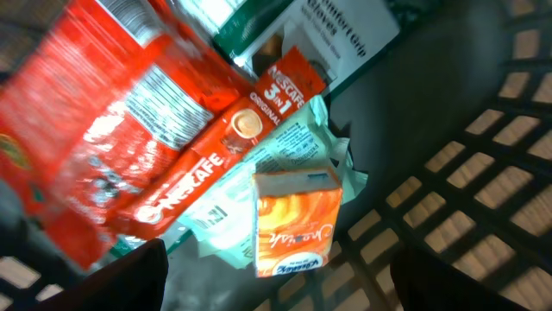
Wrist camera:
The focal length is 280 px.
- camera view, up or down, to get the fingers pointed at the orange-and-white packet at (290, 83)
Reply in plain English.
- For pointing at the orange-and-white packet at (290, 83), the required shift in the wrist image is up.
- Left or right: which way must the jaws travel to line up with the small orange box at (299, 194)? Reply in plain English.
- The side of the gripper that the small orange box is on is the right.
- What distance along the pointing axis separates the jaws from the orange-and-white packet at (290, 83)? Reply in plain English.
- For the fingertips to be even with the orange-and-white packet at (290, 83), the arm must advance 3.8 in.
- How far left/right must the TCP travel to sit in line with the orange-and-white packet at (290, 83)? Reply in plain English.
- The left/right gap between the gripper fingers and the orange-and-white packet at (290, 83) measures 0.3 in to the right.
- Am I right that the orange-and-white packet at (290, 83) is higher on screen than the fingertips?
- Yes.
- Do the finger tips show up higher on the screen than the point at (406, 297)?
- Yes.
